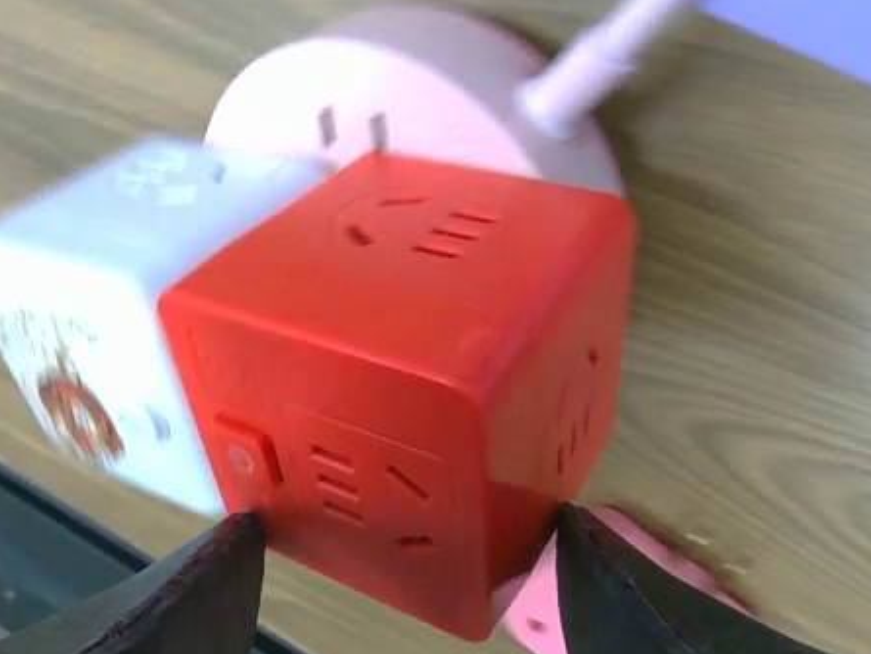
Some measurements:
Q1. Tell me how far into the scene the red cube socket sits, measured from the camera.
[1] 2 cm
[2] 5 cm
[3] 10 cm
A1. 3

Q2. how wide is the red cube socket, more than 4 cm?
[1] No
[2] Yes
A2. 2

Q3. From this vantage point, how far off is the purple power strip?
[1] 18 cm
[2] 12 cm
A3. 2

